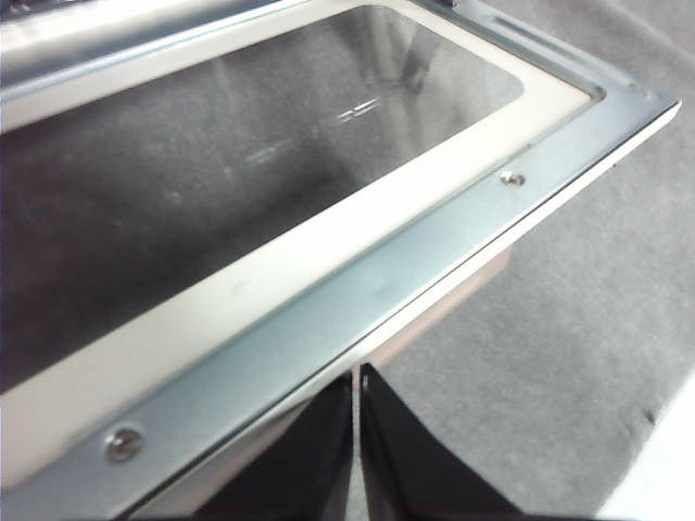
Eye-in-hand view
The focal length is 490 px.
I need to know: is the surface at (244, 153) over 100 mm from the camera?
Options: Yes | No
Yes
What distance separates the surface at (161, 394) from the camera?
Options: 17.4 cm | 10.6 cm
10.6 cm
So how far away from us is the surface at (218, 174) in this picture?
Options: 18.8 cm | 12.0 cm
18.8 cm
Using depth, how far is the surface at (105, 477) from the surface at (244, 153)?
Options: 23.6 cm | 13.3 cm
13.3 cm
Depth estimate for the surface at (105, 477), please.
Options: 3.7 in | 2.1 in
3.7 in
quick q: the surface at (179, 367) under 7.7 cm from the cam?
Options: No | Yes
No
